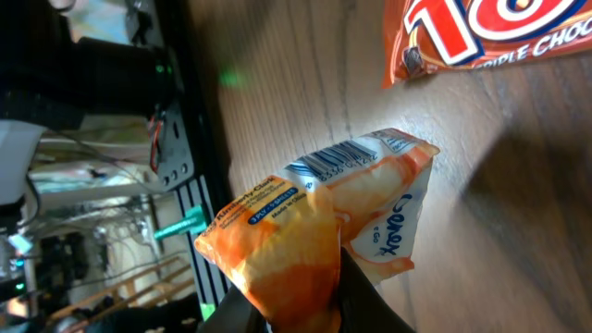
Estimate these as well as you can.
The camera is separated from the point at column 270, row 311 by 3 inches.
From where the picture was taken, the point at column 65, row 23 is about 9 inches away.
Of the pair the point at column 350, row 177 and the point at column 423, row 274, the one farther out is the point at column 423, row 274.
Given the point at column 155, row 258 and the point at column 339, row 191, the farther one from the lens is the point at column 155, row 258.
